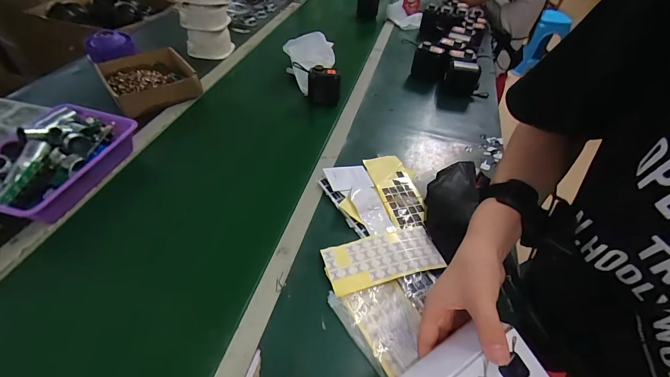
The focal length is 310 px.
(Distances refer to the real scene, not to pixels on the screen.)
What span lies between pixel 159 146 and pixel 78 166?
272mm

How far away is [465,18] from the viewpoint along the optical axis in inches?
45.13

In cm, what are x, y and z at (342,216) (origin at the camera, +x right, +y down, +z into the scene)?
(1.4, 5.7, 63.1)

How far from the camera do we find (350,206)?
0.632m

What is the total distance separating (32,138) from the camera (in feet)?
2.009

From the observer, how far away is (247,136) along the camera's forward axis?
0.957 m

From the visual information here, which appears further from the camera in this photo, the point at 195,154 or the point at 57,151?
the point at 195,154

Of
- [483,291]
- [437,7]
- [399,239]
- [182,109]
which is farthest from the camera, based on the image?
[437,7]

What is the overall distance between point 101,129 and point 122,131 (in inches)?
2.13

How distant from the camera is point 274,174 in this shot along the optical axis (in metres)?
1.065

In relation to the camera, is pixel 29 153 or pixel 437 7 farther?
pixel 437 7

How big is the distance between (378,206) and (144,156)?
658 millimetres

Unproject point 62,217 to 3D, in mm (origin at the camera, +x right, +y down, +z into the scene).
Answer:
(-517, 56, 595)

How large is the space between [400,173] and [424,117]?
25.7 cm

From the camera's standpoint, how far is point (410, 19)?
1272 mm

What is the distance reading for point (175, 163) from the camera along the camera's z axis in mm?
922

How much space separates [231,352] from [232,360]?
1.1 cm

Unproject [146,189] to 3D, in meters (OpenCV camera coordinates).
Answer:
(-0.544, 0.002, 0.908)

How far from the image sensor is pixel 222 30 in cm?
103.5

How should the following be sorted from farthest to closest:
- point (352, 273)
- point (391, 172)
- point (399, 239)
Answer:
point (391, 172) > point (399, 239) > point (352, 273)

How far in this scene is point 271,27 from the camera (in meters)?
1.260

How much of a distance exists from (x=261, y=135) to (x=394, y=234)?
55.5 cm

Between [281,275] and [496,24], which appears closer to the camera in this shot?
[281,275]
